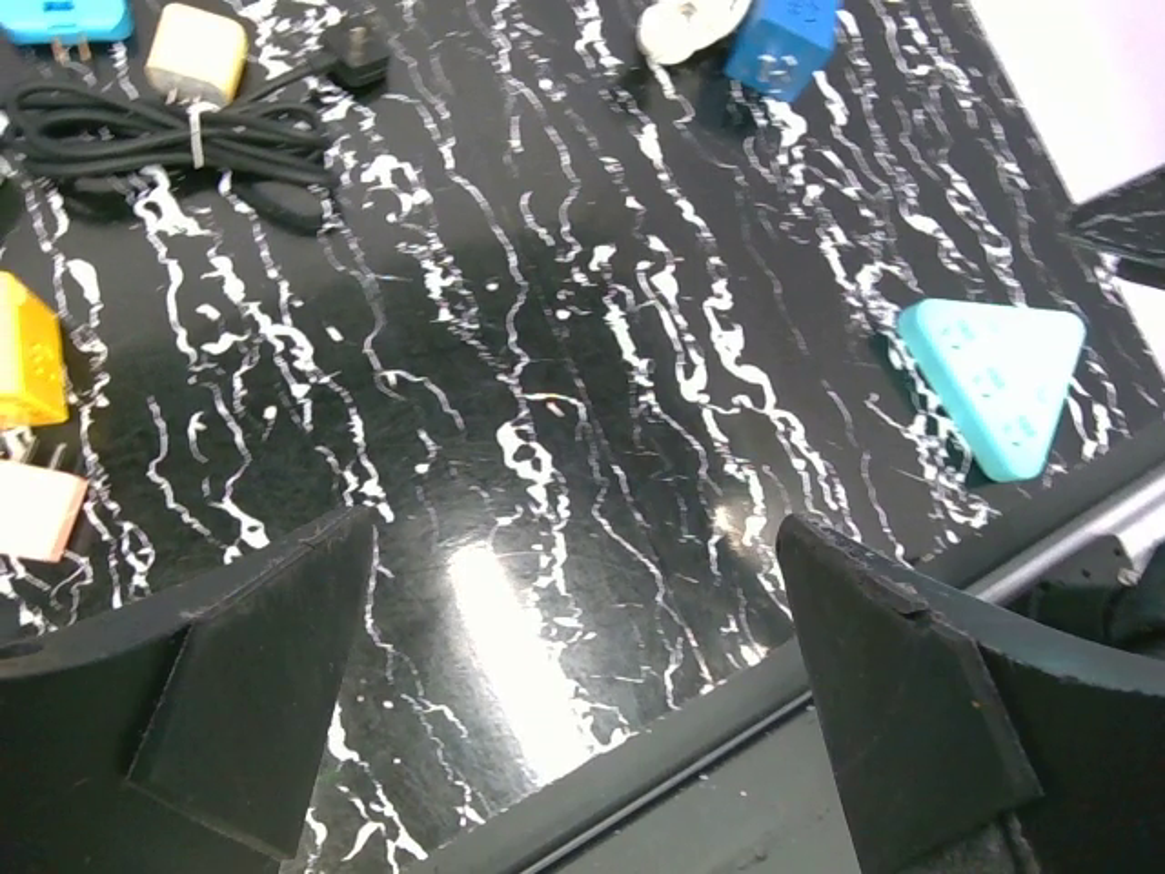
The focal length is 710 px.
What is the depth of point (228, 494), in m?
0.385
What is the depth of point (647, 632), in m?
0.439
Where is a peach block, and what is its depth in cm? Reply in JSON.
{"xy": [35, 508], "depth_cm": 33.6}
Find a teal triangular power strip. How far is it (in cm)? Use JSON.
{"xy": [992, 379], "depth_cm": 51.8}
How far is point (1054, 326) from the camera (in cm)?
52.8
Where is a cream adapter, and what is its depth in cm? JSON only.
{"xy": [195, 50], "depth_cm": 40.5}
